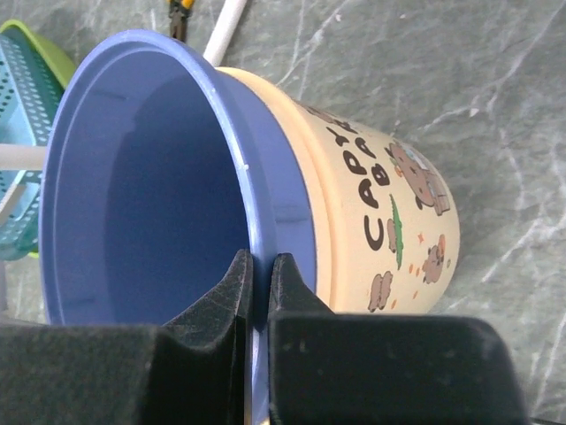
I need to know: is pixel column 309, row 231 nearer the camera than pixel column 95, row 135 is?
Yes
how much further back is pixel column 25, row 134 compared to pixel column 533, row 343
Roughly 0.31 metres
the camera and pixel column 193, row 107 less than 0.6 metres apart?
Yes
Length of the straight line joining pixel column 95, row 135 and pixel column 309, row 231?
Roughly 0.20 metres
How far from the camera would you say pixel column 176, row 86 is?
Roughly 0.25 metres
